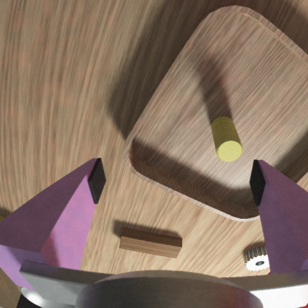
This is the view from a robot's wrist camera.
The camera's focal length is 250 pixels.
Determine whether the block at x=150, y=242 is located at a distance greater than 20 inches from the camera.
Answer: No
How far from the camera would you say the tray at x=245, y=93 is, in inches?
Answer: The depth is 8.8 inches.
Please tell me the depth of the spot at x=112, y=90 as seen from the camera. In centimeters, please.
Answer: That's 23.7 centimeters.
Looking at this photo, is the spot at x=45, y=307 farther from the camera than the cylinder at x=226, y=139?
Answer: Yes
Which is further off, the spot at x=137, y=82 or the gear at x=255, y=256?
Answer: The gear at x=255, y=256 sits farther back.
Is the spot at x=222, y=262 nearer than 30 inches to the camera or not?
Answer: Yes
